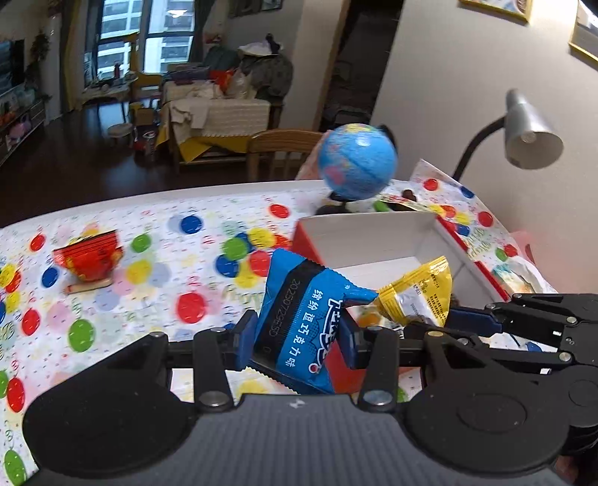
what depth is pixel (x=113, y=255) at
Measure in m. Around 0.33 meters
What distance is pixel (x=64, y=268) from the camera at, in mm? Around 337 millimeters
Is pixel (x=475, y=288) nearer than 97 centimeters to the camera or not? Yes
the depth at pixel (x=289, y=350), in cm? Around 13 centimeters
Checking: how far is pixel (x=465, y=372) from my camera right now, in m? Around 0.06 meters
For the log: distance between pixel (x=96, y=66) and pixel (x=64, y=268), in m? Around 4.79 meters
